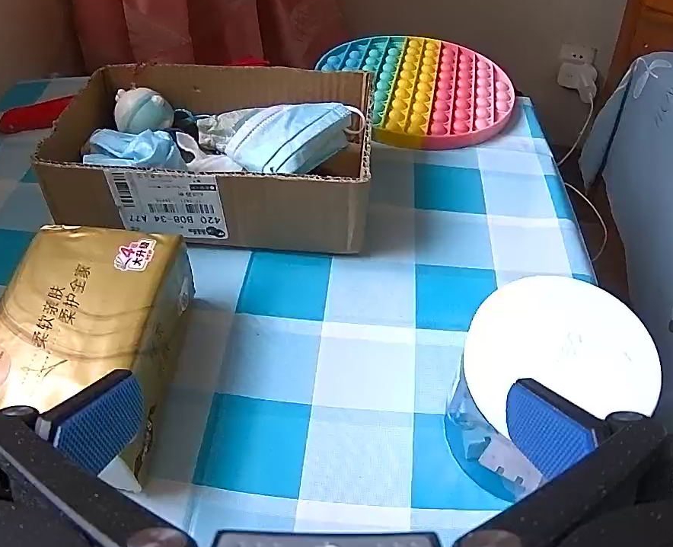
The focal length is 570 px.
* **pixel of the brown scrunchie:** no brown scrunchie in view
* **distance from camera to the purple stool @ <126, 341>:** not found
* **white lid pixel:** <562, 349>
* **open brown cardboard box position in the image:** <269, 212>
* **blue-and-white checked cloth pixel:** <314, 303>
